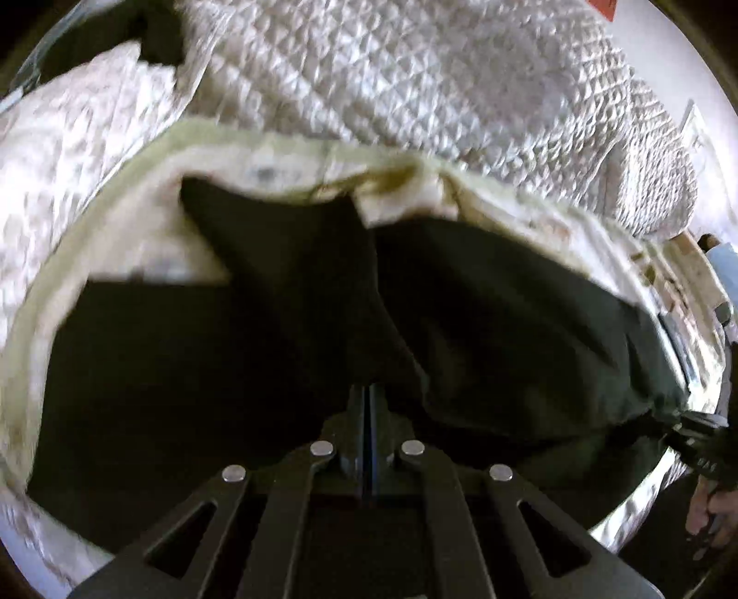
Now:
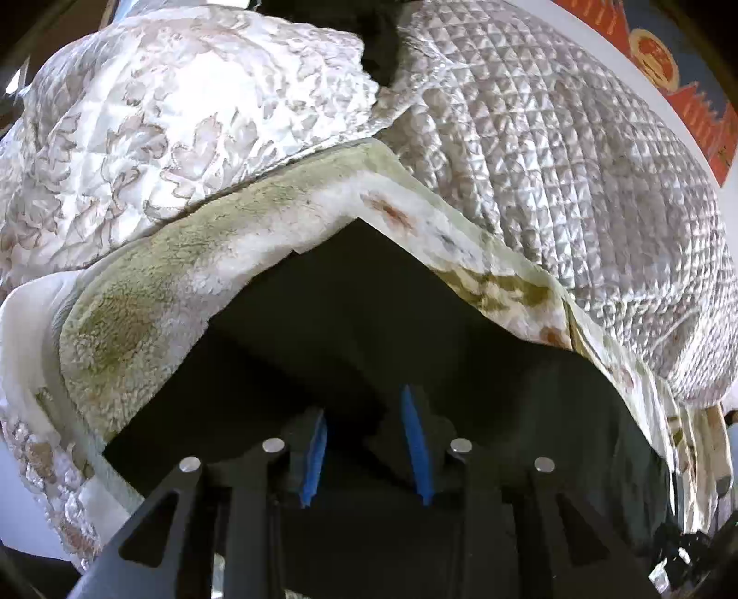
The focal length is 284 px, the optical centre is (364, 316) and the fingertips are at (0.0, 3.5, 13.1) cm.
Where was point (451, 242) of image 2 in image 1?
[272, 171]
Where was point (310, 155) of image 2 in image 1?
[118, 172]
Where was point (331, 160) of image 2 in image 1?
[133, 166]
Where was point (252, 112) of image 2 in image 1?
[37, 185]
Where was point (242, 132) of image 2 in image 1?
[37, 205]
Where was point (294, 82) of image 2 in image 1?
[66, 132]
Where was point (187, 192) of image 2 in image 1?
[22, 281]
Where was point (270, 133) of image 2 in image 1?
[62, 187]
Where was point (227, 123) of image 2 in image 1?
[22, 210]
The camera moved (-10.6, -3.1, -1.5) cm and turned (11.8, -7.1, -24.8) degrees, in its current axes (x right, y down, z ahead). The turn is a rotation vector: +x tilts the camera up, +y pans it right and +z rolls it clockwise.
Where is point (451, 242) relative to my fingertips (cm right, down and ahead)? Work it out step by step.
Same point in image 1: (272, 171)
Lens distortion: too large to triangulate
Depth by eye ≈ 31.7 cm
Right of the camera ≈ 10.3 cm
Down from the camera ≈ -8.8 cm
From the fingertips = (right, down, depth) - fingertips = (10.3, -8.8, 31.7) - (0.0, 3.5, 13.1) = (10.3, -12.3, 18.6) cm
Between the fingers? no
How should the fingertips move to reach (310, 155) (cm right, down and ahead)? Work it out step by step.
Same point in image 1: (118, 172)
Lens distortion: too large to triangulate
Depth by eye ≈ 26.6 cm
Right of the camera ≈ -5.8 cm
Down from the camera ≈ -17.3 cm
From the fingertips = (right, down, depth) - fingertips = (-5.8, -17.3, 26.6) - (0.0, 3.5, 13.1) = (-5.8, -20.8, 13.5) cm
Between the fingers? no
